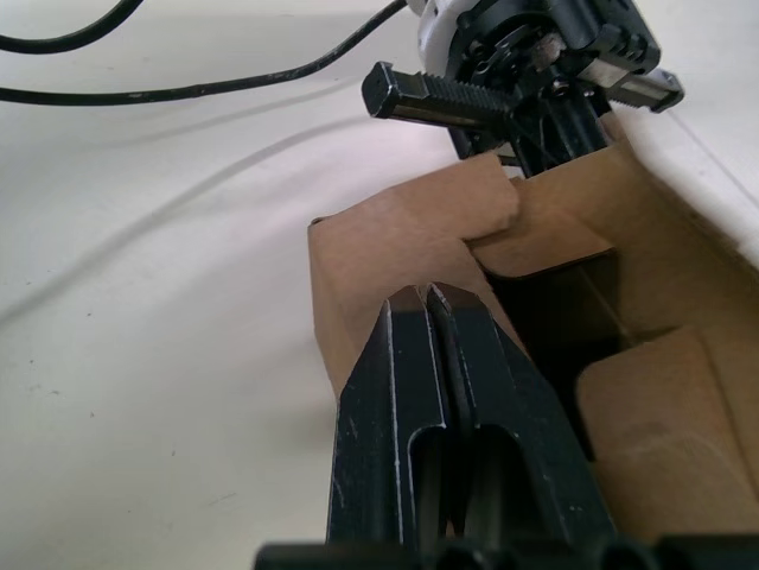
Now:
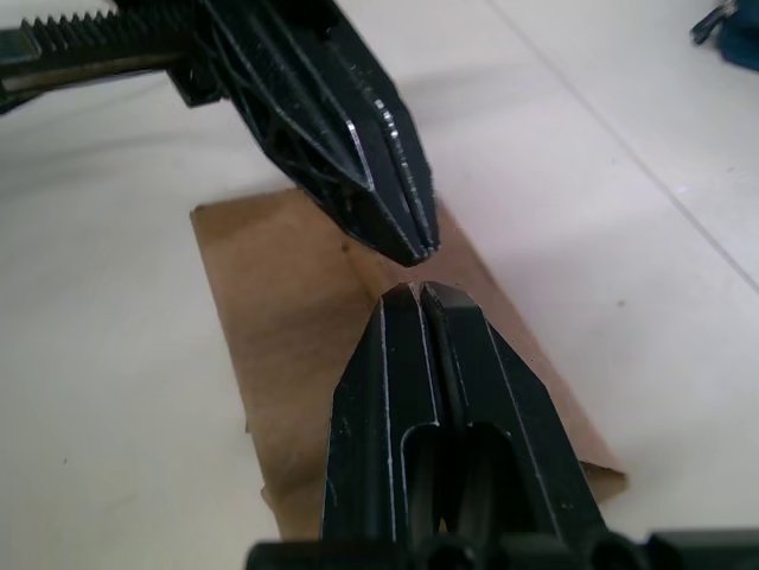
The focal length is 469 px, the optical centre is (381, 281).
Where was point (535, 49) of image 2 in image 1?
hidden
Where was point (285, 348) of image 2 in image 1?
hidden
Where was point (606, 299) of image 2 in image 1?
hidden
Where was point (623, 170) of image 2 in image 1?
[704, 181]
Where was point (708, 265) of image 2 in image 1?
out of view
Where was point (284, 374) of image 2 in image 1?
hidden
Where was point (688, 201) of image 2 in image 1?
out of view
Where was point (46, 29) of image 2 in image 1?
moved
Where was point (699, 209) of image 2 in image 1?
out of view
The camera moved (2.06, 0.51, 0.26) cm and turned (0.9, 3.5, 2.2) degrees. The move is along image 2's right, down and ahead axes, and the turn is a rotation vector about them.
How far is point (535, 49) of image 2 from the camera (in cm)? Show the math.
Same point in image 1: hidden, so can't triangulate
Estimated depth: about 28.2 cm
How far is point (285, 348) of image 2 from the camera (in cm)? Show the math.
Same point in image 1: hidden, so can't triangulate
Estimated depth: about 12.1 cm
